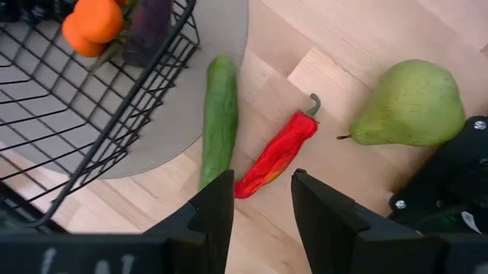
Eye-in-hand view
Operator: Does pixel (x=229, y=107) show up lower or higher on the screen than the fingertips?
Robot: higher
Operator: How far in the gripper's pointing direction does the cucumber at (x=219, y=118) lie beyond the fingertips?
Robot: approximately 5.8 inches
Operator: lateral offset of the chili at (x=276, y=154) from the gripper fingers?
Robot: right: 0.8 inches
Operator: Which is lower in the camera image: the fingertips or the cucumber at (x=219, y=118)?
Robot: the fingertips
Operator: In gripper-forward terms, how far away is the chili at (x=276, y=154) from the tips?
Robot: approximately 5.3 inches
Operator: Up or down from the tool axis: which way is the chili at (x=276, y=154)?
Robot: down
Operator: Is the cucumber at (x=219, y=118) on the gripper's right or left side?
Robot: left
